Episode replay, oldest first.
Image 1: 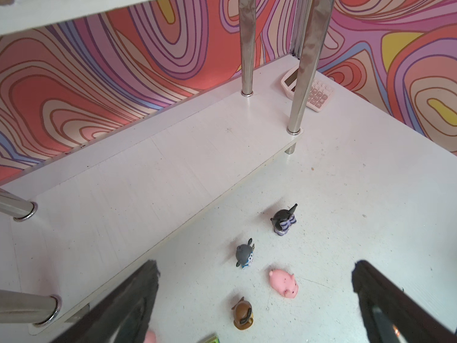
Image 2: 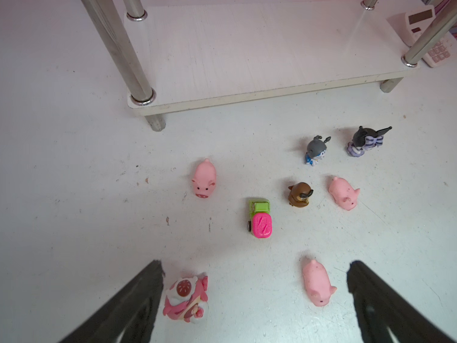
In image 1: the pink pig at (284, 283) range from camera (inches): 12.3
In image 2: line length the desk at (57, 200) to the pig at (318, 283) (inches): 13.5
